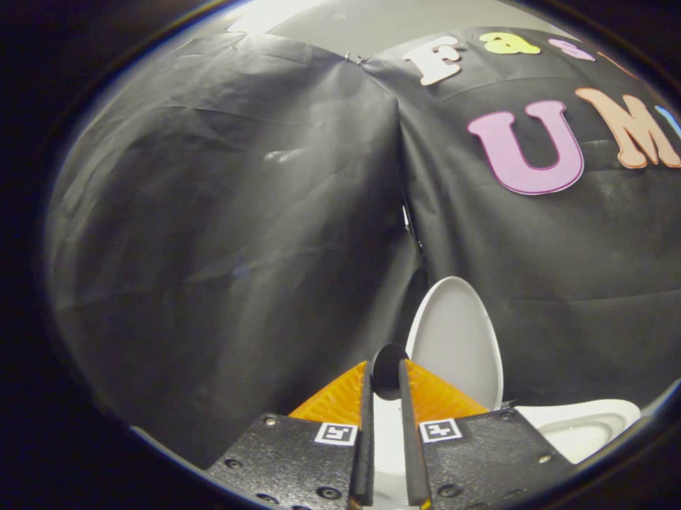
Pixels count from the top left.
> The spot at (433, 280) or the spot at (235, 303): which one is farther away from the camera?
The spot at (433, 280)
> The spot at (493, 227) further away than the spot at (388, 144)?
Nope
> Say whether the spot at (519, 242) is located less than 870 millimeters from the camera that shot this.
Yep
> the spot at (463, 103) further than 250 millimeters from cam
Yep
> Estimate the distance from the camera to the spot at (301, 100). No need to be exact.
About 463 millimeters
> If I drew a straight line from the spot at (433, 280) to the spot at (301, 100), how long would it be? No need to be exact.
About 648 millimeters
